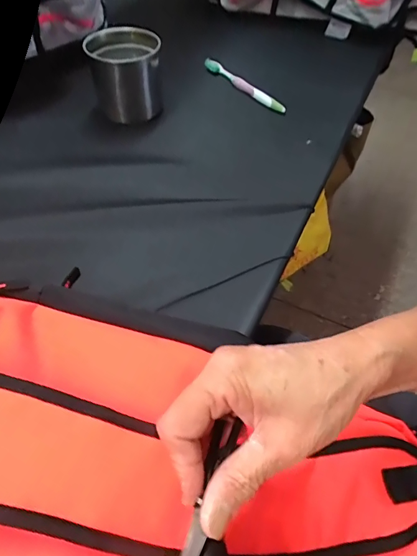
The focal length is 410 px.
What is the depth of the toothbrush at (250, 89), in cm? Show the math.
Opposite edges: (205, 61), (285, 112)
Real size across the view ~ 15.5 cm
Size in pixels = sqrt((285 - 205)**2 + (112 - 61)**2) = 95 px
Depth = focal length * real size / size in pixels = 410 * 15.5 / 95 = 66.9 cm
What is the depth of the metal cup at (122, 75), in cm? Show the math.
Opposite edges: (122, 25), (122, 124)
Real size across the view ~ 14.4 cm
Size in pixels = 124 - 25 = 99 px
Depth = focal length * real size / size in pixels = 410 * 14.4 / 99 = 59.6 cm
